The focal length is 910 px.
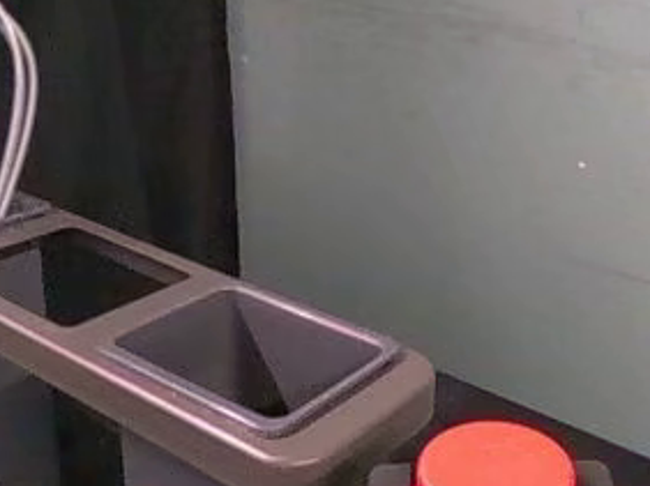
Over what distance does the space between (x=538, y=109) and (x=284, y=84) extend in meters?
0.302

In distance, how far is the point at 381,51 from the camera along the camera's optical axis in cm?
86.3

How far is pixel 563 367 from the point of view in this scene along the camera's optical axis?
32.99 inches

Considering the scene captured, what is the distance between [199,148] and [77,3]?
19.4 centimetres

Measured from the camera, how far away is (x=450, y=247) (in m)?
0.881

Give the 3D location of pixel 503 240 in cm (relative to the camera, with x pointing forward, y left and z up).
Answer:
(83.6, -16.7, 0.2)

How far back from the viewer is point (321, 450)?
0.680 feet

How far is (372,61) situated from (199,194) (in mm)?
267

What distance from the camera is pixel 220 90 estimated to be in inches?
38.82

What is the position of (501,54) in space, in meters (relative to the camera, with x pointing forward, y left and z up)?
(0.776, -0.155, 0.166)

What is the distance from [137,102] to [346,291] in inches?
11.94

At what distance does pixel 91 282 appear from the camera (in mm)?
316

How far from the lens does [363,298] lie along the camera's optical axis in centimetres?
98.1

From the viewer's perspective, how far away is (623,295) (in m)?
0.772

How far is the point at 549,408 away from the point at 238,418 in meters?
0.701

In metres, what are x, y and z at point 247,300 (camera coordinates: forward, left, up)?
(0.275, 0.022, -0.017)

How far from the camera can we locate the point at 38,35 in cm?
92.7

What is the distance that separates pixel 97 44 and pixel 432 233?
0.398 meters
